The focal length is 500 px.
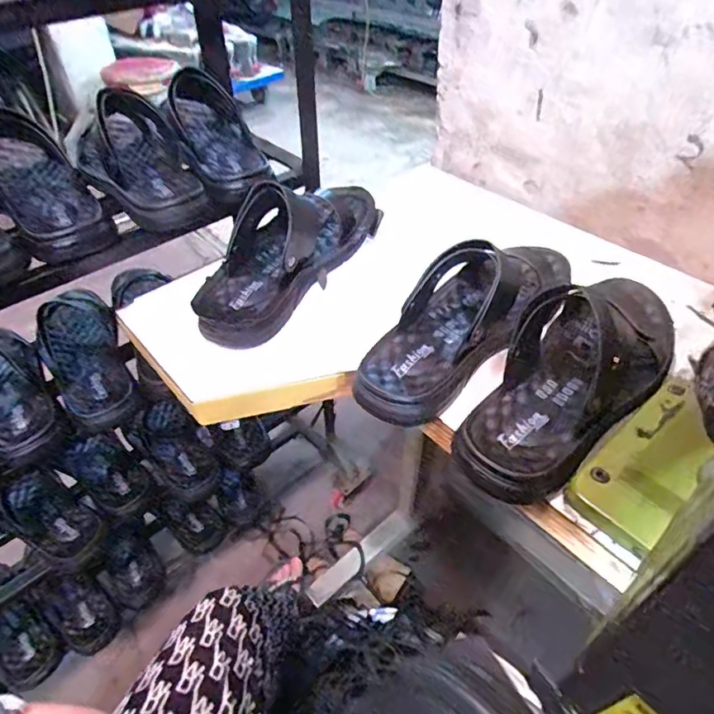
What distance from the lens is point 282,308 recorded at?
1.835 feet

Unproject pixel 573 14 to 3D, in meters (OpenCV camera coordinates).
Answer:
(0.304, -0.482, 0.702)

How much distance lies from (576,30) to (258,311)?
61.0 centimetres

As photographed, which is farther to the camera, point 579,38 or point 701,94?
point 579,38

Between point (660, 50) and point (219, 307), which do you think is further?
point (660, 50)

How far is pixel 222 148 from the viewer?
711mm

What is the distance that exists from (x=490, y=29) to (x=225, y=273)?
61.0 centimetres

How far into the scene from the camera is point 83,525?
0.869 metres

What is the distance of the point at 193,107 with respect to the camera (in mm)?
684

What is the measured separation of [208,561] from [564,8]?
3.908 ft

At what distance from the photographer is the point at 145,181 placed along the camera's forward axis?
0.619 m

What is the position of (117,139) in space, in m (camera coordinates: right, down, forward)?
(-0.347, -0.315, 0.722)

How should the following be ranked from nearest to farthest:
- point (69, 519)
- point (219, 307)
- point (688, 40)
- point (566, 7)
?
point (219, 307) < point (688, 40) < point (566, 7) < point (69, 519)

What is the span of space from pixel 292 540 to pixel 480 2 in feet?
3.724

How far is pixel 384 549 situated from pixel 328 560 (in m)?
0.129

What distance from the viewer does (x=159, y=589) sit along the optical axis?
1030 mm

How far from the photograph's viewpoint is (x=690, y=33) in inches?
24.39

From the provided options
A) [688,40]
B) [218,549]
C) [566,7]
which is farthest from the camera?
[218,549]

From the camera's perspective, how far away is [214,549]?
1.095 metres

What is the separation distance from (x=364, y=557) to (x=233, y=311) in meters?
0.706

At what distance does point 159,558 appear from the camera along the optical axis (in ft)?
3.345

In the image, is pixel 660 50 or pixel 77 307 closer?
pixel 660 50

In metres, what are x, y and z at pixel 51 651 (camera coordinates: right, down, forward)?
(-0.549, 0.530, 0.897)
